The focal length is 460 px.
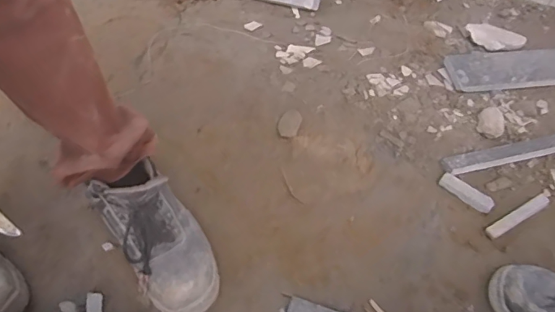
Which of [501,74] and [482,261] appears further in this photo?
[501,74]

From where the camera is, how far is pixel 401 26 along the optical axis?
3.515 ft

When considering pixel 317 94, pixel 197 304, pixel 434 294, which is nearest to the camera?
pixel 197 304

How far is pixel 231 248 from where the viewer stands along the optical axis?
0.717 meters

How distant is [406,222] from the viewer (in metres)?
0.764

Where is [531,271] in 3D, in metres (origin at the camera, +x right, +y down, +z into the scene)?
(0.362, 0.165, 0.652)

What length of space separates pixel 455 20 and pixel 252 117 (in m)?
0.559

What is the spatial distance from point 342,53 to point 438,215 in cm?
41.9

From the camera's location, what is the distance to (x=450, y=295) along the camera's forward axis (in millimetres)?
698

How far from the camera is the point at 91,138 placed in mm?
521

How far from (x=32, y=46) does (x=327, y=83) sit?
590 millimetres

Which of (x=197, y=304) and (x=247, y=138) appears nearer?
(x=197, y=304)

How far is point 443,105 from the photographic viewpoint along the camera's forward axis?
2.959 ft

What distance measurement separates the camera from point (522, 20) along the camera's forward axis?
1092mm

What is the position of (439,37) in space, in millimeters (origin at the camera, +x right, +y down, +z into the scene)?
(365, -268, 1021)

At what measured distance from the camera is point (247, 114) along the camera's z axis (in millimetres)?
876

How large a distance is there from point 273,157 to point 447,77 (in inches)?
16.16

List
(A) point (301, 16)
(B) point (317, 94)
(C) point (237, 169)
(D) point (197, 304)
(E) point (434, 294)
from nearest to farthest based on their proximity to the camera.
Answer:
(D) point (197, 304) < (E) point (434, 294) < (C) point (237, 169) < (B) point (317, 94) < (A) point (301, 16)

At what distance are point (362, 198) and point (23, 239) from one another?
1.807 ft

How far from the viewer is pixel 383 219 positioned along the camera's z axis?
0.765 m

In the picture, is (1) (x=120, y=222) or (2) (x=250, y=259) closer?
(1) (x=120, y=222)

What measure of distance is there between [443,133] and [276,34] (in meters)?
0.422

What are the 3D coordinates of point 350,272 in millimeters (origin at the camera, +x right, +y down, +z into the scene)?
(113, 179, 708)
